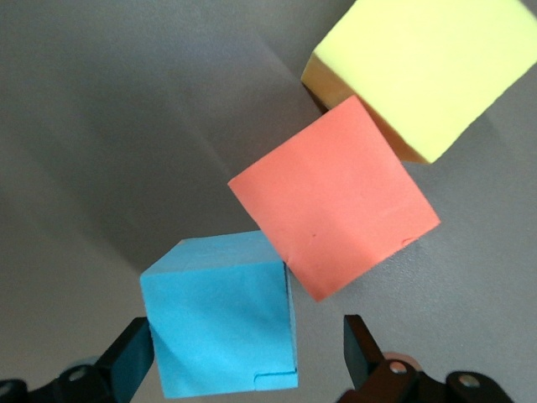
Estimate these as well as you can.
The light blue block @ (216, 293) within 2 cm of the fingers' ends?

no

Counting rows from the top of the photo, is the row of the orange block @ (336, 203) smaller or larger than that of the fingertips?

smaller

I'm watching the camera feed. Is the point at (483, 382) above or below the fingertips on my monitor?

below

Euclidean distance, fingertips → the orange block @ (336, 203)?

79 mm

